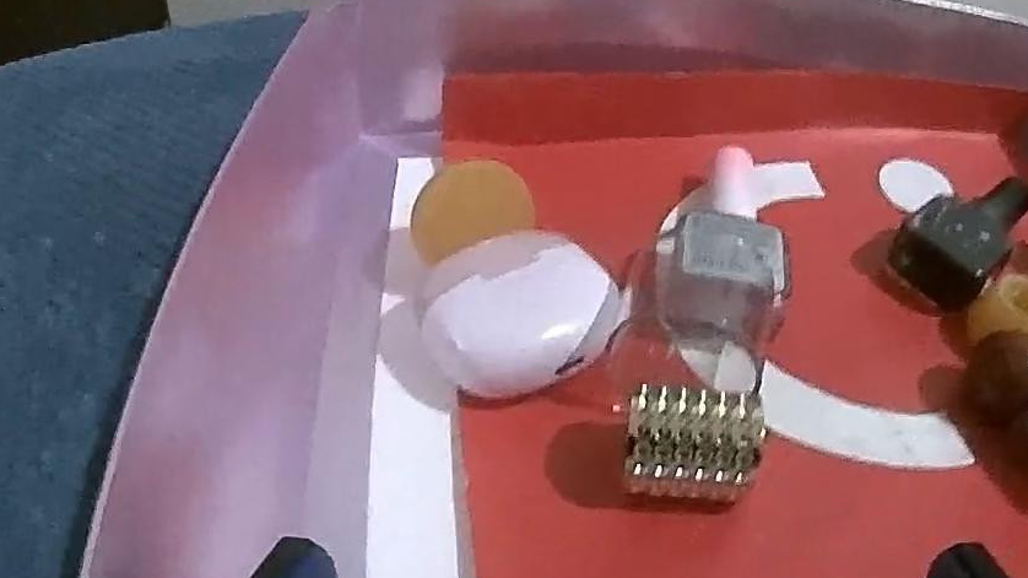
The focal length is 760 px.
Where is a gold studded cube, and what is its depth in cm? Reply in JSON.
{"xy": [696, 442], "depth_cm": 16.4}
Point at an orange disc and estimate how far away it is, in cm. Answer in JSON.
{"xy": [471, 212], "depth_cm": 20.2}
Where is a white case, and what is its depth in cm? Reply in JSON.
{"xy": [518, 317], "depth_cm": 18.4}
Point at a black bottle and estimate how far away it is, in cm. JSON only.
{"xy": [959, 237], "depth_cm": 23.3}
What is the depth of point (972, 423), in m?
0.204
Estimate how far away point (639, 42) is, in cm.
26.0
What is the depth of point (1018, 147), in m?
0.307
